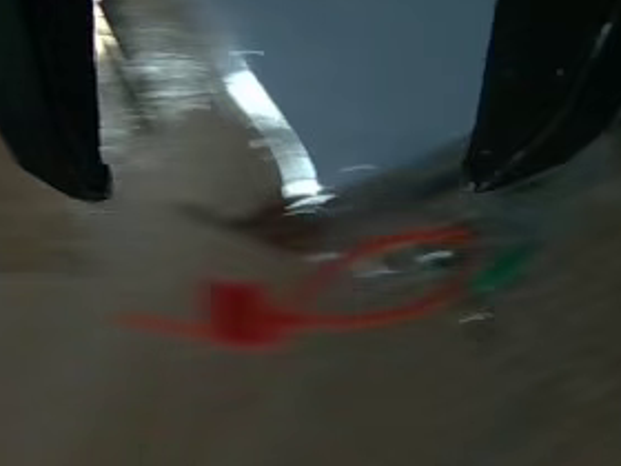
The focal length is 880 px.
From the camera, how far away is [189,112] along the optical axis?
0.215m

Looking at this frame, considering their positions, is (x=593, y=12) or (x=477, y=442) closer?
(x=593, y=12)

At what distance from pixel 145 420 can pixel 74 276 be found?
6.4 cm

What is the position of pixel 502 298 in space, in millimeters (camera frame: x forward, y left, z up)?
(237, -50, -17)

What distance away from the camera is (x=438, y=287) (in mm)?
238

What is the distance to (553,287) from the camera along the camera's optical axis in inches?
9.18

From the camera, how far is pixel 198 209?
0.235 meters

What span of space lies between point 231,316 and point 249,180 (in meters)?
0.049

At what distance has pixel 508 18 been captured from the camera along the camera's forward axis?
3.86 inches

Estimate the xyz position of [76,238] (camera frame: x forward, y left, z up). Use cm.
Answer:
(24.9, 6.8, -0.2)

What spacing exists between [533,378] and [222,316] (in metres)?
0.089

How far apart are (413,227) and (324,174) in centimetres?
2.7

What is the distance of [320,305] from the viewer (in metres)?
0.248

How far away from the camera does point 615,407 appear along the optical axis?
0.255 meters

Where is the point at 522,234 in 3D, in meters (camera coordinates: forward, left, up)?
(0.224, -0.051, -0.001)

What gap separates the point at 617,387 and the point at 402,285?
67 mm

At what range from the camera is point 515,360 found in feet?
0.819

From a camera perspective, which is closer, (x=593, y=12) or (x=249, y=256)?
(x=593, y=12)

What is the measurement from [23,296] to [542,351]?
15.4 centimetres

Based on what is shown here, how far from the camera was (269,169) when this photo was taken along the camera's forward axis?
22.2 centimetres
